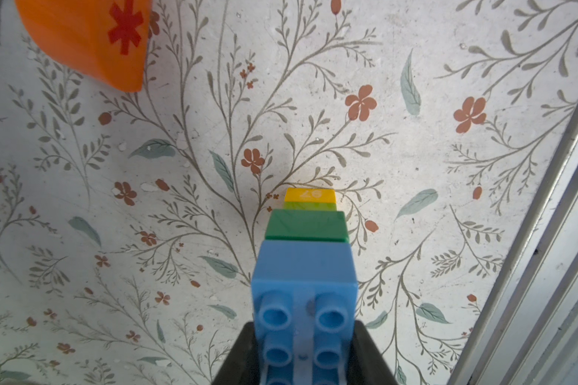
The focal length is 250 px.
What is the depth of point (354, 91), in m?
0.136
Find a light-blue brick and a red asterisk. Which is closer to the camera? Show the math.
Light-blue brick: at (305, 274), depth ≈ 7.5 cm
Red asterisk: at (129, 20), depth ≈ 11.4 cm
Compare the depths: 7.5 < 11.4
Closer to the camera: light-blue brick
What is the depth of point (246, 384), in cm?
7.1
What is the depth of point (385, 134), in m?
0.145
